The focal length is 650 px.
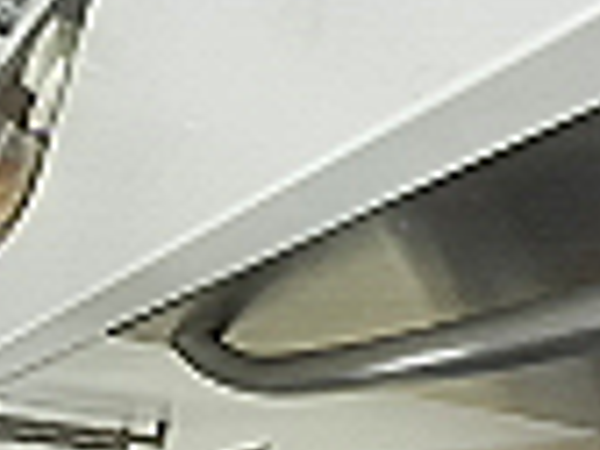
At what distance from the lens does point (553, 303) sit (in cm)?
23.4

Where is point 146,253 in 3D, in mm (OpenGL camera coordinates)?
(-75, -14, -335)

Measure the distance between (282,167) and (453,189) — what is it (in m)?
0.07

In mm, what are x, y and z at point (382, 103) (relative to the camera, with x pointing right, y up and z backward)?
(28, 41, -215)

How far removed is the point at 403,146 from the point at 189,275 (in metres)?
0.16

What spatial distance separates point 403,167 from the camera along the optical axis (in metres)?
0.23

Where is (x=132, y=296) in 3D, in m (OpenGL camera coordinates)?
(-0.092, -0.039, -0.376)

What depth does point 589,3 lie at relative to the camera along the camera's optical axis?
162mm

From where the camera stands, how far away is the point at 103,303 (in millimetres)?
391

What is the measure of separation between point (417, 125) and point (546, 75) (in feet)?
0.14

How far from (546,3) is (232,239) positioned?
0.17 metres

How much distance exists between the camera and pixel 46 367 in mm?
686

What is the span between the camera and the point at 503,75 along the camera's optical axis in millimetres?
181

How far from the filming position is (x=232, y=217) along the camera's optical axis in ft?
0.91

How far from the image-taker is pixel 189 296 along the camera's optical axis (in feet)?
1.29

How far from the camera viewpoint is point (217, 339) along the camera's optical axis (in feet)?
1.53
